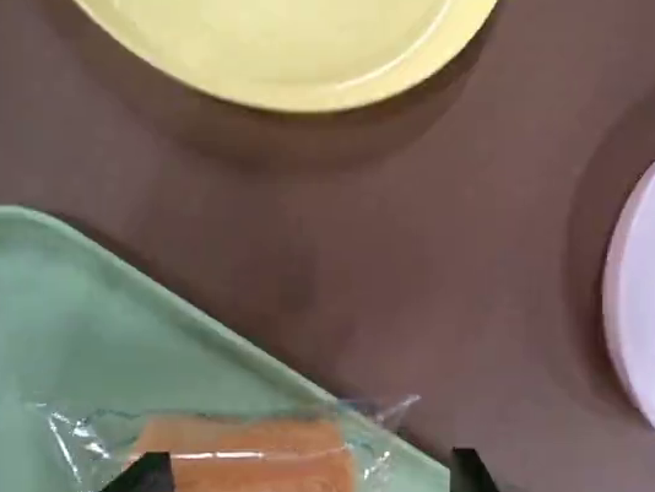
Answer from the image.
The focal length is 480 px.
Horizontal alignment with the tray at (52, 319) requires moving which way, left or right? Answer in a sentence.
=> Measured against the claw, the tray at (52, 319) lies left.
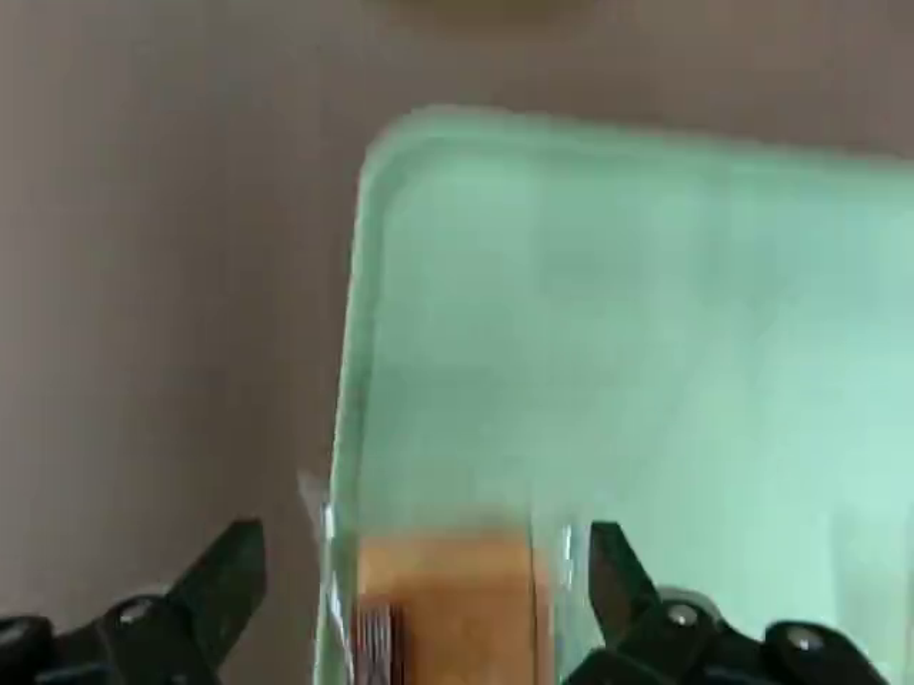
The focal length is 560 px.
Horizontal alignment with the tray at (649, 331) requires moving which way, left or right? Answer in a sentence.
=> Measured against the claw, the tray at (649, 331) lies right.
